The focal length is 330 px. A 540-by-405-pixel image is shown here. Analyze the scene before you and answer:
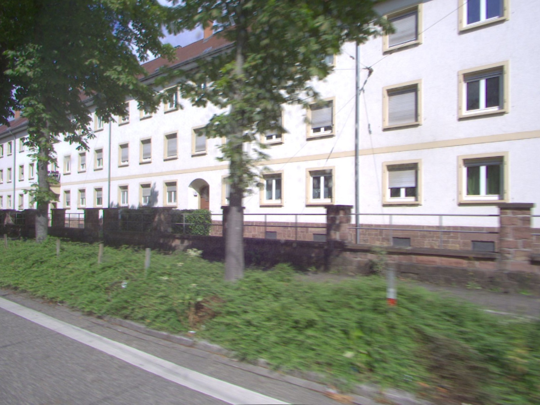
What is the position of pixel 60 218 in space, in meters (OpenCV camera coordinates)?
(-11.13, 0.82, 17.63)

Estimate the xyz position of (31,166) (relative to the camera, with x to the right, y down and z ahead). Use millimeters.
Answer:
(-25143, -3619, 35168)

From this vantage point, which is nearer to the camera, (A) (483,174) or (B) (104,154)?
(A) (483,174)

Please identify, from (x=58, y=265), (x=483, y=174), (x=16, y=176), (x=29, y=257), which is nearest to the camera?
(x=58, y=265)

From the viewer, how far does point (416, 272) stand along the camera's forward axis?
7.02m

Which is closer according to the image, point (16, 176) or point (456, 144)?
point (456, 144)

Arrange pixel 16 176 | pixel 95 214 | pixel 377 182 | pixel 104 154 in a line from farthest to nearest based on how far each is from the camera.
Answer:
pixel 16 176, pixel 104 154, pixel 95 214, pixel 377 182

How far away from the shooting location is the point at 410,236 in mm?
12837

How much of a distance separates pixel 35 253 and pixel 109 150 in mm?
20370

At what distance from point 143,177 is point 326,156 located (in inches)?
556

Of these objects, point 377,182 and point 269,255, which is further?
point 377,182

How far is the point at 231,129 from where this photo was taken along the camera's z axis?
497cm

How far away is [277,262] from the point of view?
359 inches

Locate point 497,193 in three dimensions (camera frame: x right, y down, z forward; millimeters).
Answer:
(7916, -297, 11465)

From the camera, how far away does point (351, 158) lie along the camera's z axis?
14.4m

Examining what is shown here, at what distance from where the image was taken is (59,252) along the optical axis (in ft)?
23.9

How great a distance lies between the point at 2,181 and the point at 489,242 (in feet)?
161

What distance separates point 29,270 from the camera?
7.18 m

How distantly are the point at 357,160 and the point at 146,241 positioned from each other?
9.15 meters

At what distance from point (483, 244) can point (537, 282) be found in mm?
6305

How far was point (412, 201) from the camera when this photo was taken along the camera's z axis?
41.9ft

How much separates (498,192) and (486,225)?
118 cm

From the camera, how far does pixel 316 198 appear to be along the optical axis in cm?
1554
